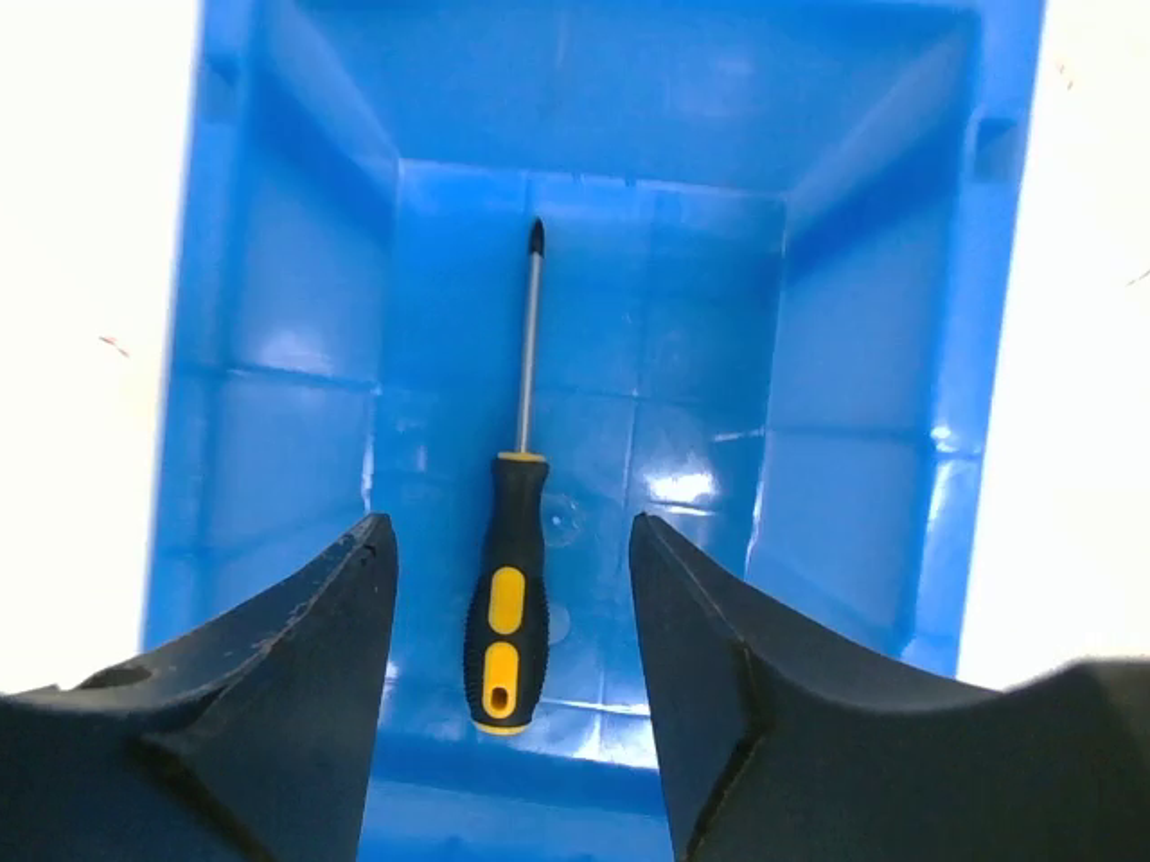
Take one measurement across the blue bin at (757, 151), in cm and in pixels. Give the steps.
Physical size ≈ 14.8 cm
Edges: (170, 382), (980, 454)
Size in the image = √((980 - 170)² + (454 - 382)²) = 813 px
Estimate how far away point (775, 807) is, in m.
0.067
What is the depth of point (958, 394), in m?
0.138
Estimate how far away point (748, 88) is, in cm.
17.5
